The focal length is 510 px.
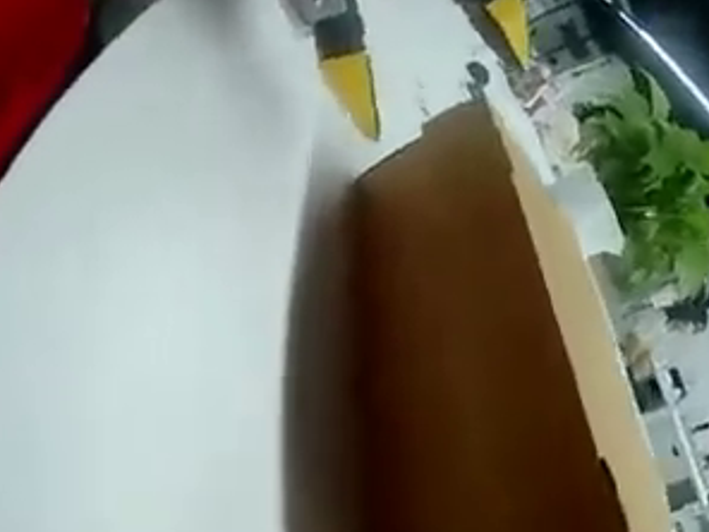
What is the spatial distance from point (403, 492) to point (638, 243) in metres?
0.673

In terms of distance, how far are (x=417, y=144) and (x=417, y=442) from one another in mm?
175

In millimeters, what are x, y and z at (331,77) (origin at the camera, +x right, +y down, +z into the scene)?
(-17, -93, 241)

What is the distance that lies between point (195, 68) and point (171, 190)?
80mm

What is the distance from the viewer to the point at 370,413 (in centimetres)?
20.7

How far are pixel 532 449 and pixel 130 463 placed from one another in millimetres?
123

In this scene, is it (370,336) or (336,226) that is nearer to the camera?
(370,336)

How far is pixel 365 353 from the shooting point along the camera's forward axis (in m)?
0.228

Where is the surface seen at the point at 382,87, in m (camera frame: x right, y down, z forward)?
(0.014, -0.165, 0.450)

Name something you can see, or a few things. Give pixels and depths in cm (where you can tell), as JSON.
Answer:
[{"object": "table", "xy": [94, 497]}, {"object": "shoe box", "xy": [489, 449], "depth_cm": 15.6}, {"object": "green potted plant", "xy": [657, 185], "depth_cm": 64.8}]

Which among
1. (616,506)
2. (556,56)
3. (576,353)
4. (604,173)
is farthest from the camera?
(556,56)

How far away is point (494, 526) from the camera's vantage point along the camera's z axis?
140 millimetres

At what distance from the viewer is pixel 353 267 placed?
0.269m

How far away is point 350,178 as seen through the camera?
31.5 cm

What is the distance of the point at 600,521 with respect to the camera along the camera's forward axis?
0.117m

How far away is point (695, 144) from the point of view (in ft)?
2.069

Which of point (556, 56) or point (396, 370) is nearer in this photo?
point (396, 370)

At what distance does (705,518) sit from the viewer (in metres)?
1.780
